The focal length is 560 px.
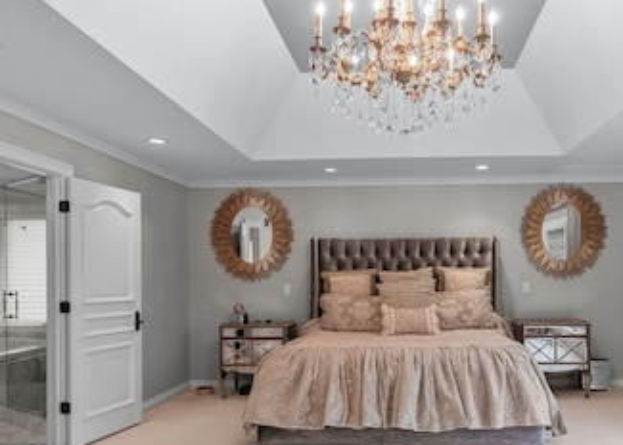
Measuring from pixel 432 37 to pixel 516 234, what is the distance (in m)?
3.72

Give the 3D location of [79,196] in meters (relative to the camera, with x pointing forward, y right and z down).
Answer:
(4.42, -1.65, -0.17)

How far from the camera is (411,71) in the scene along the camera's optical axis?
103 inches

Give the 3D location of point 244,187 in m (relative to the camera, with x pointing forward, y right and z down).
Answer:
(6.31, -0.68, -0.37)

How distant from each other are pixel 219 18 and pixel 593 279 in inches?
176

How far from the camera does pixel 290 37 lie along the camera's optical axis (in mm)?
4214

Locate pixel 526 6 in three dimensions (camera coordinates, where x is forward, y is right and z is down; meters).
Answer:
(3.48, 1.39, -1.38)

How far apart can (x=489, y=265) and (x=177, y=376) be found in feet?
11.4

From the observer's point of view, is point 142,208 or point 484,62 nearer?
point 484,62

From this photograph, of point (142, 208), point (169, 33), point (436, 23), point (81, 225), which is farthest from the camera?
point (142, 208)

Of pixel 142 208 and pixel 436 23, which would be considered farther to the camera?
pixel 142 208

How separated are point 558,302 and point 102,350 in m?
4.36

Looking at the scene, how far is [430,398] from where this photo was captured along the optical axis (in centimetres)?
373

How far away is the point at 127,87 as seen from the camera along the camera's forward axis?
3480 mm

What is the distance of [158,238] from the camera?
19.1 feet

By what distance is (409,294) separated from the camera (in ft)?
17.4

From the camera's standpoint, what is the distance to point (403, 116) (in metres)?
4.82

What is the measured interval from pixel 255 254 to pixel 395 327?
6.67 ft

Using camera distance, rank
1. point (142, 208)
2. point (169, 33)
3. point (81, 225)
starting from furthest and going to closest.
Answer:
point (142, 208) → point (81, 225) → point (169, 33)

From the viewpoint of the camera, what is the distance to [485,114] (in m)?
4.85

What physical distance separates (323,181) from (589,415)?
3.52 m

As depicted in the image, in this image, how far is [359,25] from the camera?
395 centimetres

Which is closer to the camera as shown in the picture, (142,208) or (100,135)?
(100,135)
